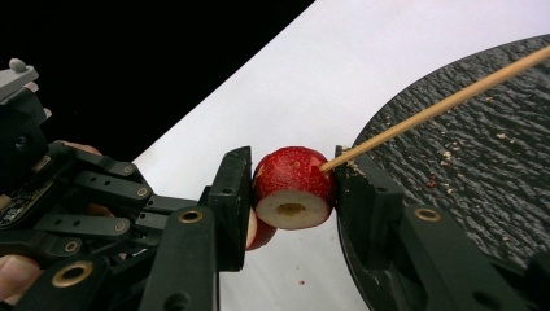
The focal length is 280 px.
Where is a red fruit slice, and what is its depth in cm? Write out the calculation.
Pixel: (292, 188)
Edges: (253, 187), (334, 187)
Span in pixels = 334 - 253 = 81 px
Physical span: about 2.7 cm
Distance from the camera = focal length * physical span / span in pixels = 280 * 2.7 / 81 = 9.3 cm
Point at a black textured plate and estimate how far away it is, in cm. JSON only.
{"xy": [466, 163], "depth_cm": 16.3}
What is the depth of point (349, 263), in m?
0.152
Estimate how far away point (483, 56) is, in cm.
18.7
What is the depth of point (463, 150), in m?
0.168
